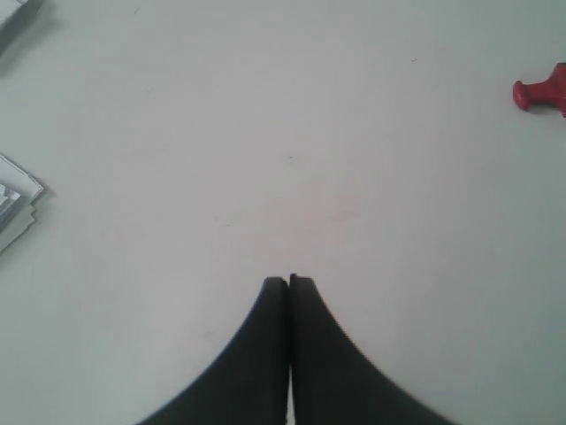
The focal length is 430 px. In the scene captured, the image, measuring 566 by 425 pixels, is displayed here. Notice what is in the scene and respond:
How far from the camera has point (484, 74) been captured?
39.3 cm

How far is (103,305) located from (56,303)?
0.033 meters

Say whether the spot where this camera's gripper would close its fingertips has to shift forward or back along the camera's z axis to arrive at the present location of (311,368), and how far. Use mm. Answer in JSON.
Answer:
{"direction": "back", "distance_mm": 45}

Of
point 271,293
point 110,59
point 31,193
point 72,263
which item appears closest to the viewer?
point 271,293

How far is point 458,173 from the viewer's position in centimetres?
34.2

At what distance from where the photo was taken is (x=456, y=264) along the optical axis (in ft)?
1.004

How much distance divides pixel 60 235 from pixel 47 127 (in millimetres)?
104

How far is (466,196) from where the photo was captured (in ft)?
1.090

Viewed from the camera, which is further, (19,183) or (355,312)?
(19,183)

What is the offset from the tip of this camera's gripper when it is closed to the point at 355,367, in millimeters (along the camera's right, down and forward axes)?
(11, -2, -45)

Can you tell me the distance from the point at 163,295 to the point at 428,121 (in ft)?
0.826

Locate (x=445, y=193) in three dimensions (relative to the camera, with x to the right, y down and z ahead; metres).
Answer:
(0.125, 0.001, 0.334)

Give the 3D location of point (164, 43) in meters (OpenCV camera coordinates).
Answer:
(-0.112, -0.142, 0.420)

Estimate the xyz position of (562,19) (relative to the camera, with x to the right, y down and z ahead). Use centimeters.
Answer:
(27.3, -16.9, 42.7)

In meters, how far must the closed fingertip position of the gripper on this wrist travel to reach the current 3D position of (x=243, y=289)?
0.185

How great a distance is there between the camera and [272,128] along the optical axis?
367 millimetres

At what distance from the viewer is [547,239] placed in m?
0.314

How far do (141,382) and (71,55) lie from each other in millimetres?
304

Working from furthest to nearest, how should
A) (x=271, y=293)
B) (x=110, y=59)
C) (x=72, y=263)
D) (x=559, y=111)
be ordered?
(x=110, y=59) → (x=559, y=111) → (x=72, y=263) → (x=271, y=293)

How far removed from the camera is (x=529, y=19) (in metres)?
0.428

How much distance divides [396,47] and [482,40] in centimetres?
8.2

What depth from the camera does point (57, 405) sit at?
266 millimetres

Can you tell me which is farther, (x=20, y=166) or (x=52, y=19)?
(x=52, y=19)

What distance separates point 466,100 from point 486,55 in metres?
0.061

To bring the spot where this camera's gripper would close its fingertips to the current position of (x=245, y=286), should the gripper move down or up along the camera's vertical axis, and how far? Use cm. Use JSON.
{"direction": "down", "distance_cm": 3.3}

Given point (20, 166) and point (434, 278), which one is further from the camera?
point (20, 166)

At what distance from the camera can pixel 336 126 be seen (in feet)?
1.206
